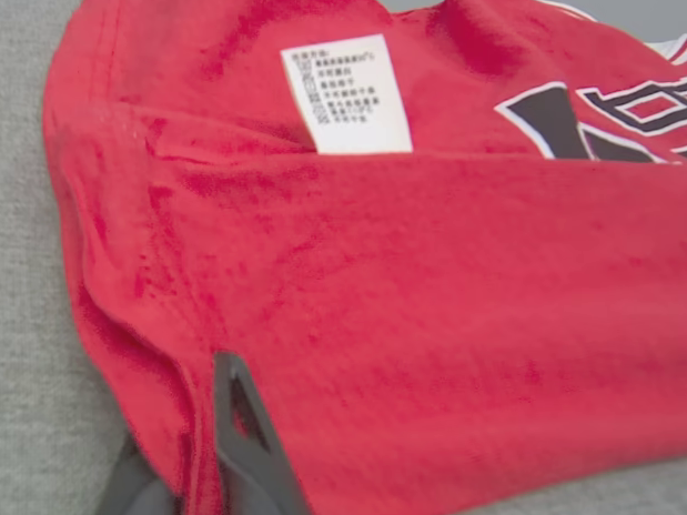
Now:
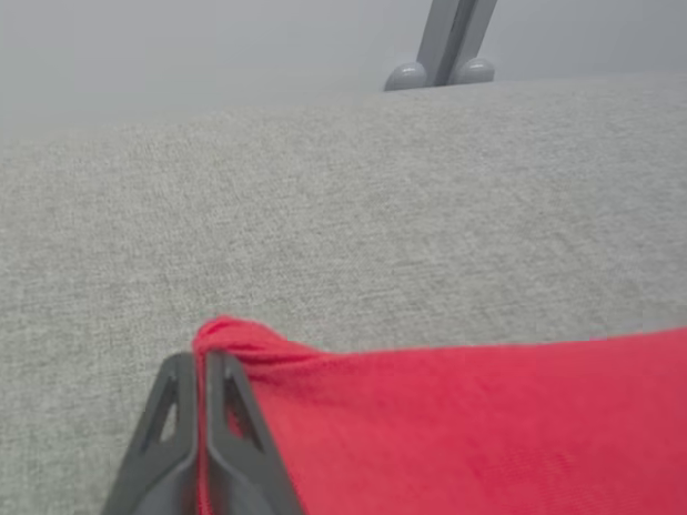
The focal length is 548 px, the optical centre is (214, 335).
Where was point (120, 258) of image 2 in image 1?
out of view
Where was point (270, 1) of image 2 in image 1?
out of view
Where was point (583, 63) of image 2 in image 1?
hidden
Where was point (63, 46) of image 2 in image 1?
out of view
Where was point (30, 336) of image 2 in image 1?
out of view
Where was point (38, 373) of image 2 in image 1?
out of view
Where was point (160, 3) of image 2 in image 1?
out of view
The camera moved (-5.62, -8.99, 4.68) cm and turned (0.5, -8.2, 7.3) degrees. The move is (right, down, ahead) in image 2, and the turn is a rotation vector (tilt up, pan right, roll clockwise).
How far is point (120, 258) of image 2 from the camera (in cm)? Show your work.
Same point in image 1: out of view, so can't triangulate
Depth ≈ 15.6 cm
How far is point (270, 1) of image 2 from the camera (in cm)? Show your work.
Same point in image 1: out of view, so can't triangulate
Depth ≈ 45.6 cm
